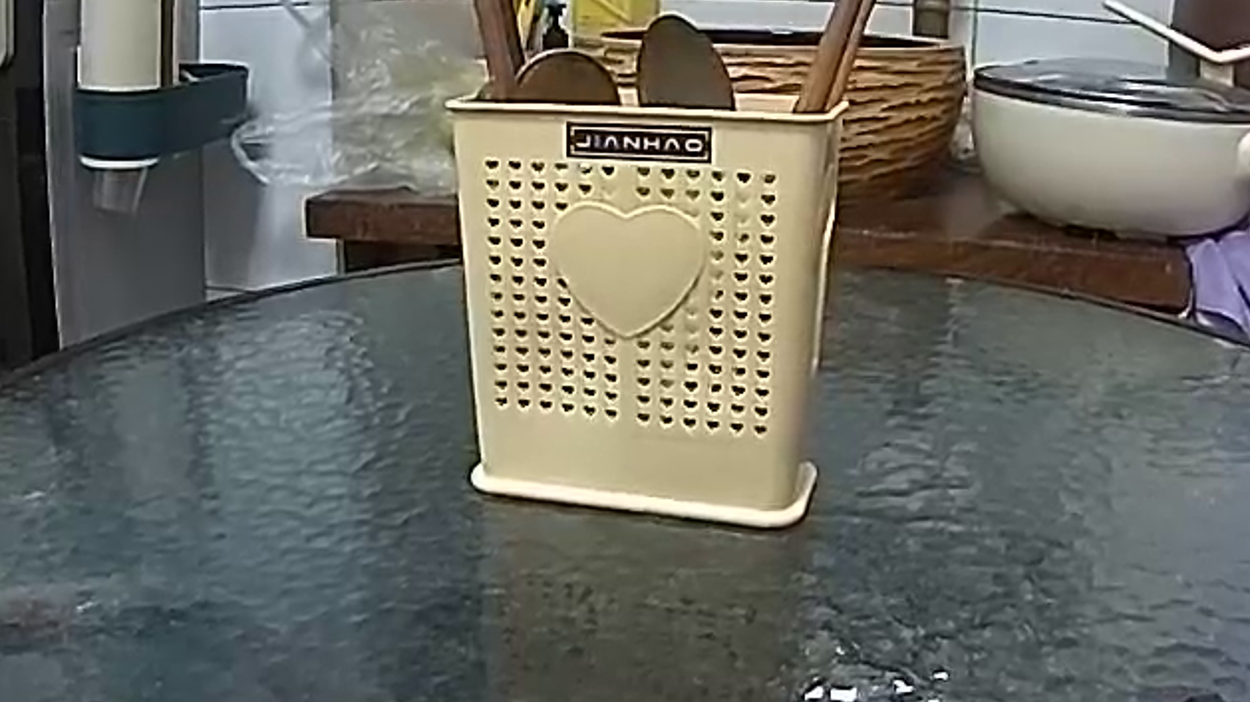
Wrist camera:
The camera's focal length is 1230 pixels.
To push the white pot at pixel (x=1119, y=156) off the farther of the photo's left and right edges, which side of it do I poke, right or left?
right
Moving the white pot at pixel (x=1119, y=156) away from the photo's centre by pushing: which side is the pusher on, right or left?
left
